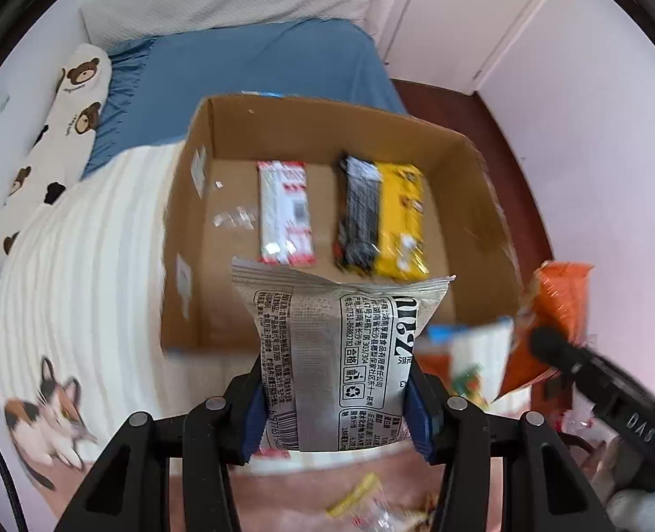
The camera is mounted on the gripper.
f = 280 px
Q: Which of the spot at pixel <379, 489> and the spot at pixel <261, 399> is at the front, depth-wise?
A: spot at pixel <261, 399>
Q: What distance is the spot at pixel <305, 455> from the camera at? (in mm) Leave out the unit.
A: 272
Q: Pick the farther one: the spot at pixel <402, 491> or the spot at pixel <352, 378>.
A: spot at pixel <402, 491>
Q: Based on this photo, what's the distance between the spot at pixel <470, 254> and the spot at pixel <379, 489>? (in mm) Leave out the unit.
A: 339
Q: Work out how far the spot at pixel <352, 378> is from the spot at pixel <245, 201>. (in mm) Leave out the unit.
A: 278
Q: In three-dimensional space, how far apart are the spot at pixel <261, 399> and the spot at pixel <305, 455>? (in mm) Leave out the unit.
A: 254
